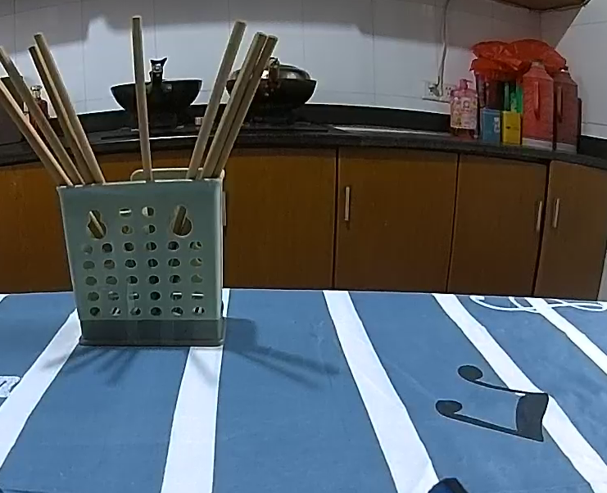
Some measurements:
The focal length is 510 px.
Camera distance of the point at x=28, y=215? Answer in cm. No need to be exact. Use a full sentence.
Relative to the camera, the point at x=28, y=215 sits at a depth of 141 centimetres.

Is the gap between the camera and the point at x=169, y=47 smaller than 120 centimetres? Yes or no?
No

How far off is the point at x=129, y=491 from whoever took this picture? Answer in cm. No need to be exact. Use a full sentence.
Along the camera's viewing axis, the point at x=129, y=491 is 24 centimetres out.

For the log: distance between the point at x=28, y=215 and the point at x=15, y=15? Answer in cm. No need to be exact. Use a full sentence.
The distance from the point at x=28, y=215 to the point at x=15, y=15 is 102 centimetres.

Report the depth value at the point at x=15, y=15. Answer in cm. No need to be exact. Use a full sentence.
The distance between the lens and the point at x=15, y=15 is 173 centimetres.

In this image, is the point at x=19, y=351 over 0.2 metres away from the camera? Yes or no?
Yes

